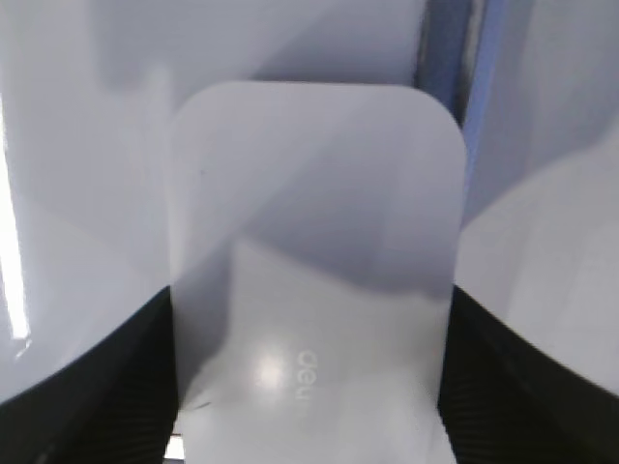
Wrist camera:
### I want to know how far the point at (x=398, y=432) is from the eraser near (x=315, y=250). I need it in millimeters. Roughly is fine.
48

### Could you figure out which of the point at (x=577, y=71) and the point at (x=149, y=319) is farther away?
point at (x=577, y=71)

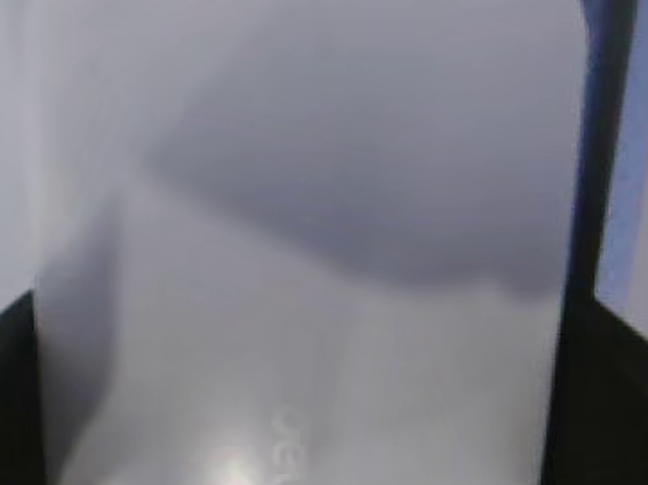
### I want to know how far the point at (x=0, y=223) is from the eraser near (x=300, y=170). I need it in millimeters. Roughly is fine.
65

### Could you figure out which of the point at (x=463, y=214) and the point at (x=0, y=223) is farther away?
point at (x=0, y=223)

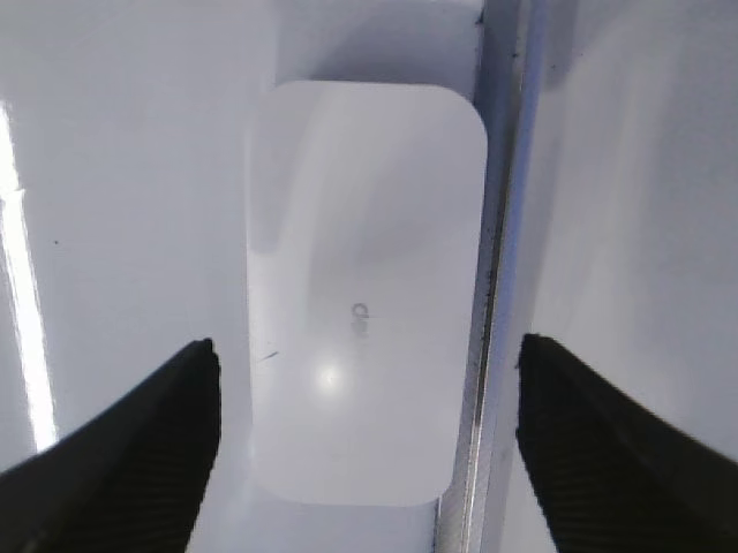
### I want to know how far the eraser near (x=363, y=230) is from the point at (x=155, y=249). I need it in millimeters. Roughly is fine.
80

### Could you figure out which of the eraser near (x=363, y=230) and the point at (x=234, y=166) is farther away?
point at (x=234, y=166)

